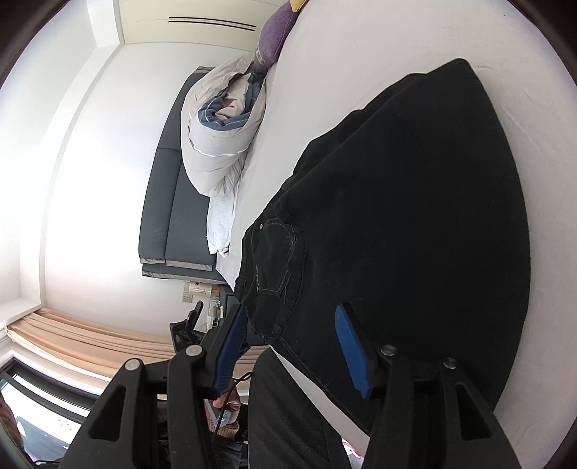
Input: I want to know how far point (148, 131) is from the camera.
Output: 164.6 cm
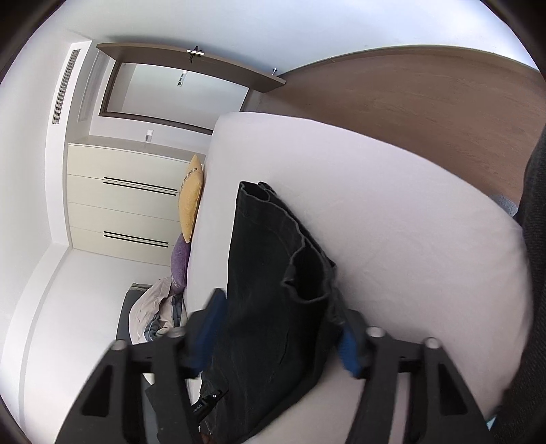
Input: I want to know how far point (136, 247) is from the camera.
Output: 269.8 cm
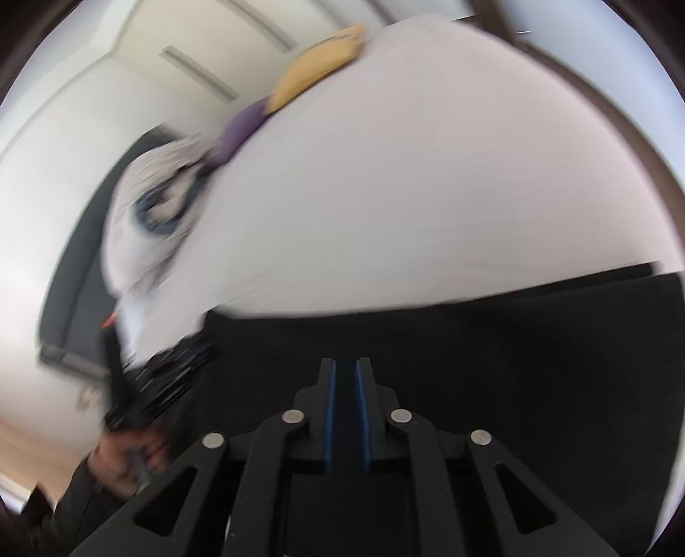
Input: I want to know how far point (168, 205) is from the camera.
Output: 81.2 cm
